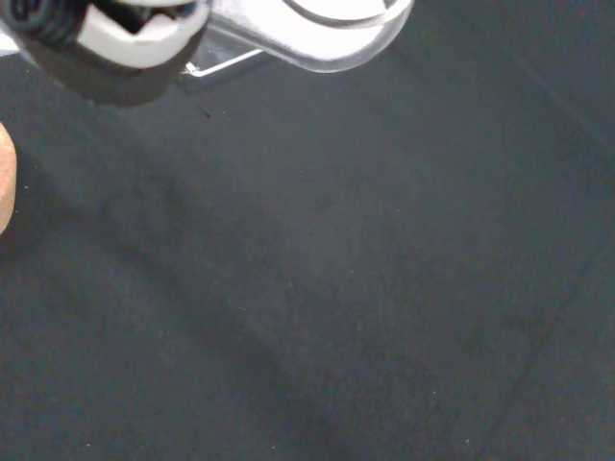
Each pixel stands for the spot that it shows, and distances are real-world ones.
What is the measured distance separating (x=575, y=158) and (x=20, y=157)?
17.10 inches

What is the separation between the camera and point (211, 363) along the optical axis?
0.906 feet

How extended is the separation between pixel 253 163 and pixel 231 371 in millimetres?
129

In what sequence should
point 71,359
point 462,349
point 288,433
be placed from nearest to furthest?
point 71,359 → point 288,433 → point 462,349

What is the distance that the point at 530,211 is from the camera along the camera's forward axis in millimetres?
448

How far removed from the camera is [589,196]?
0.493 metres

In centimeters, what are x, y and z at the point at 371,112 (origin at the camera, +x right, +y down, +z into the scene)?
(4.4, -8.6, 42.4)

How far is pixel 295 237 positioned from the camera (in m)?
0.336

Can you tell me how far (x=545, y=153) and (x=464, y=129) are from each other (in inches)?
3.31

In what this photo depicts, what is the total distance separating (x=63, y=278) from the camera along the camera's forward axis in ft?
0.875

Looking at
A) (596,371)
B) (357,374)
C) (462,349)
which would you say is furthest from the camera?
(596,371)

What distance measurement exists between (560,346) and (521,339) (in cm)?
3.3

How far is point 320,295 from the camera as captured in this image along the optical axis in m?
0.323

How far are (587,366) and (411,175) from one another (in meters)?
0.170

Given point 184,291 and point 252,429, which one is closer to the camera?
point 252,429

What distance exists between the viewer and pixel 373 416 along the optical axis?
300 mm

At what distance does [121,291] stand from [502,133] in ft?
1.116

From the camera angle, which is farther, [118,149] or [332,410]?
[118,149]

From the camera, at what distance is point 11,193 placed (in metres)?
0.257

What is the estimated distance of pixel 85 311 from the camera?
263 mm

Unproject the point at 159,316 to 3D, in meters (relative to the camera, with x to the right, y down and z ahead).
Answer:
(-0.071, 0.040, 0.277)

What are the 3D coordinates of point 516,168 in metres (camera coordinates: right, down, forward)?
(0.164, -0.050, 0.468)

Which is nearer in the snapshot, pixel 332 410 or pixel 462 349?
pixel 332 410
